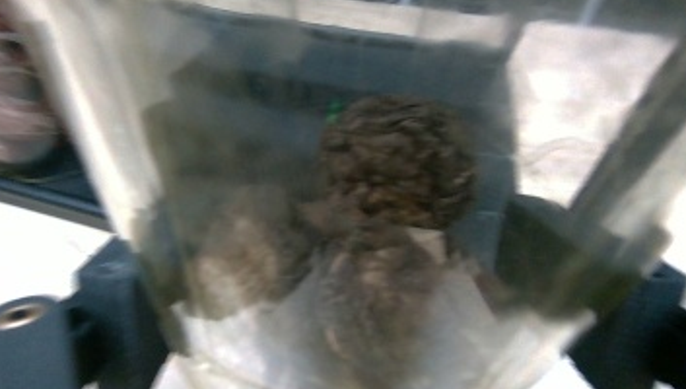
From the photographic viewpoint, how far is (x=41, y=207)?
0.560 ft

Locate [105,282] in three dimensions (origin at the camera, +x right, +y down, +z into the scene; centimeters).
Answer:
(-3.8, 1.4, 6.5)

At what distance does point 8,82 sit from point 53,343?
5.35 inches

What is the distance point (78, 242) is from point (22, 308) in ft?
0.40

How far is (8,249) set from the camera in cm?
16.2

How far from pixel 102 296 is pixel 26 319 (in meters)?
0.01

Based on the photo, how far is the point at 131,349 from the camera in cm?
6.6

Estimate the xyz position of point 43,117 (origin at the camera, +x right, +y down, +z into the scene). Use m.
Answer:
(-0.120, -0.031, 0.160)

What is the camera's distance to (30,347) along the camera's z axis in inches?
2.12

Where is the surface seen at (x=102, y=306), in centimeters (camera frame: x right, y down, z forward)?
(-3.9, 1.8, 6.5)

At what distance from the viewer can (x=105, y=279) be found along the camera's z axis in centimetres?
6.5

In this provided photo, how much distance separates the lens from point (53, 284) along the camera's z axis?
0.502 ft

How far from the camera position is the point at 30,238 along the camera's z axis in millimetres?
167

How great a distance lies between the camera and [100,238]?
16.8 centimetres

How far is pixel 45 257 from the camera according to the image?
0.16 m
